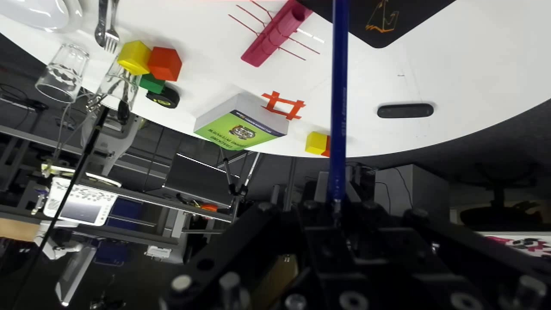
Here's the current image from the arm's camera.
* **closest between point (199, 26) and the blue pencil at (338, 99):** The blue pencil at (338, 99)
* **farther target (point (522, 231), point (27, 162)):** Point (27, 162)
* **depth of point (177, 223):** 11 ft
